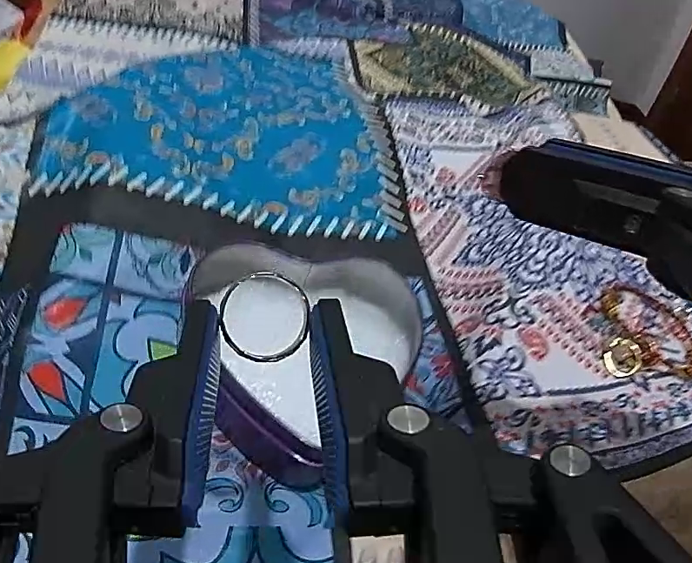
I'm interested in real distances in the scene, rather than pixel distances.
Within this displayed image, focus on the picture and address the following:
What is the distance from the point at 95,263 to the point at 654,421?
10.28 inches

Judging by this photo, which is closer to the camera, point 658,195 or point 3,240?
point 658,195

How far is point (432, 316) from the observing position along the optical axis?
0.274 metres

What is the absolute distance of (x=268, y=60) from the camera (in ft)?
1.443

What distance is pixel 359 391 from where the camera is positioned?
0.315 ft

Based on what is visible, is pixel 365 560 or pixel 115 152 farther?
pixel 115 152

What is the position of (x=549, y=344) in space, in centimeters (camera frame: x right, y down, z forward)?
(9.5, 3.2, 23.5)

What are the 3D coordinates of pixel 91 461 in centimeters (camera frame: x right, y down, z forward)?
(-3.6, 2.8, 7.0)

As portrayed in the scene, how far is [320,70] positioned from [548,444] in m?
0.386

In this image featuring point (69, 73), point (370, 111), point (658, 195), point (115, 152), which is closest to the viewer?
point (658, 195)

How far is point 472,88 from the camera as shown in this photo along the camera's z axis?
20.49 inches

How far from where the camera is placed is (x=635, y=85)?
206.8 cm

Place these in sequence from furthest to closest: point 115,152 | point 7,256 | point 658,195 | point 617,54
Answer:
point 617,54 > point 115,152 > point 7,256 > point 658,195

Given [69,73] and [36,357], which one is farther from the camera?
[69,73]

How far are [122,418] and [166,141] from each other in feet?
0.776

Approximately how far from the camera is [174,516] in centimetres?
7.0

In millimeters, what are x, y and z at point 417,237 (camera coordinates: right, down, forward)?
(43, -25, 317)

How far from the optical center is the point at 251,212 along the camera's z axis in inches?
11.33

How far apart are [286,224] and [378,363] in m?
0.201

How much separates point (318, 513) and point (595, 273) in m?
0.188

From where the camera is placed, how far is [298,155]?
1.069 feet

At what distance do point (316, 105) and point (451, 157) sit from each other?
10.5 centimetres

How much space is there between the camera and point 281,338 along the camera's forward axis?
8.56 inches
